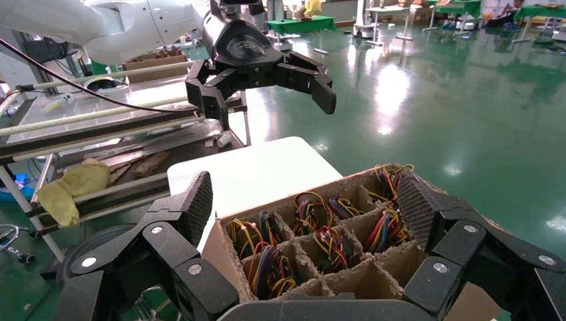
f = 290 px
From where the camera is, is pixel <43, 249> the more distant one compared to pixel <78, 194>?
yep
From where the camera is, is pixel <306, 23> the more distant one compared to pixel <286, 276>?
yep
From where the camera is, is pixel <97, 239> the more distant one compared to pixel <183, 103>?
nope
